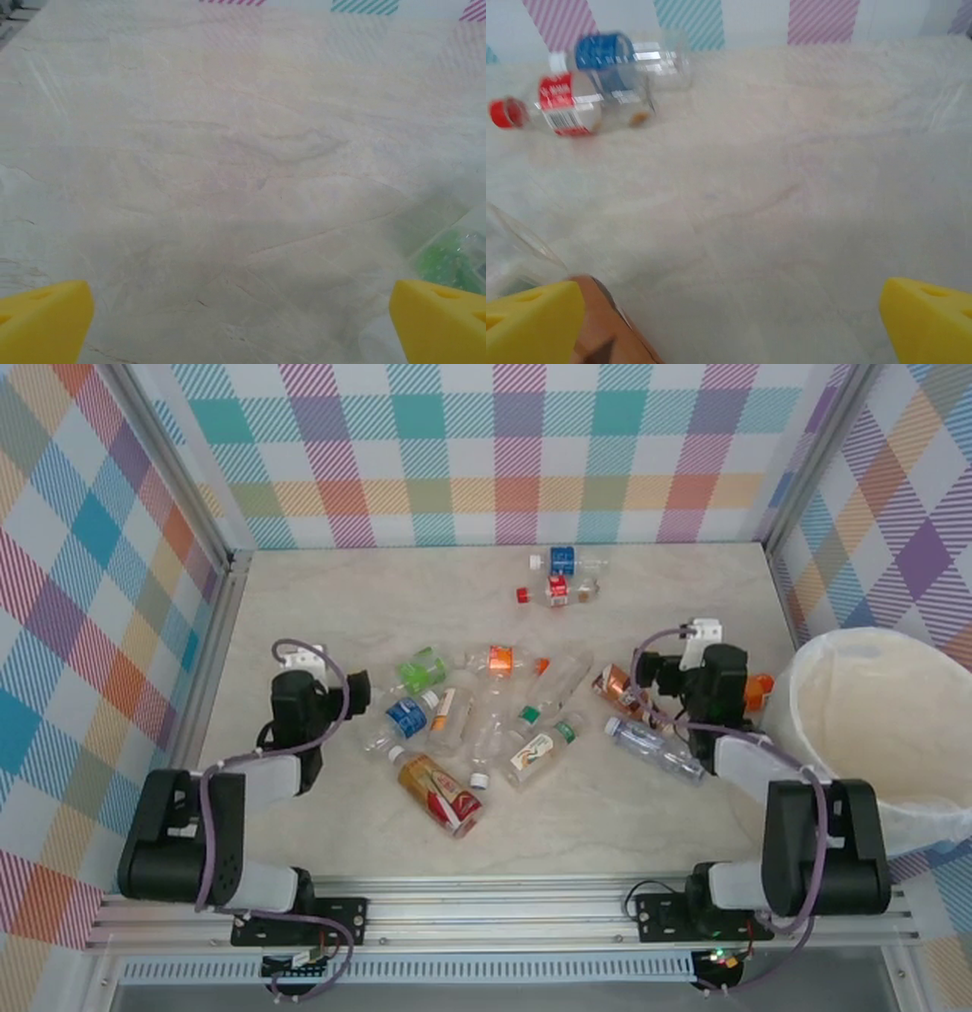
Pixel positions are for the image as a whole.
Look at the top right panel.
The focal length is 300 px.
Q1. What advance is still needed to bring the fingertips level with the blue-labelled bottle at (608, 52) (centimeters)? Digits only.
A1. 27.3

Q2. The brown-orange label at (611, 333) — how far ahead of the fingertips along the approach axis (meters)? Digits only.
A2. 0.026

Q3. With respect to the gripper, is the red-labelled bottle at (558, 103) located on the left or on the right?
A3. left

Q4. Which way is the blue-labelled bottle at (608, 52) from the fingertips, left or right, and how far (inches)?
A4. left by 5.0

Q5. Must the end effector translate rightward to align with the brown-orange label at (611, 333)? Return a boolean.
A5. false

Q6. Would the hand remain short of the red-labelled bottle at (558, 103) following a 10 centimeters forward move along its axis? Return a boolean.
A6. true

